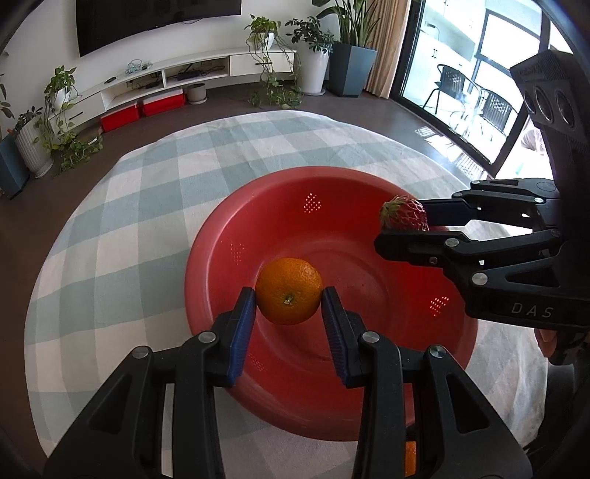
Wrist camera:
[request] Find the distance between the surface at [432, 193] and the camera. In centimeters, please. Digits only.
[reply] 27.3
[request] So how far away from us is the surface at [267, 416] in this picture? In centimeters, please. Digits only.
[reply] 8.1
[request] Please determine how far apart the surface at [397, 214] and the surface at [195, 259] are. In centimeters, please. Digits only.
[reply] 12.2
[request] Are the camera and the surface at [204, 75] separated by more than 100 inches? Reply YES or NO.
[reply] NO.
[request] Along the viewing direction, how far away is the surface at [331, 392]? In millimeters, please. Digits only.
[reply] 109
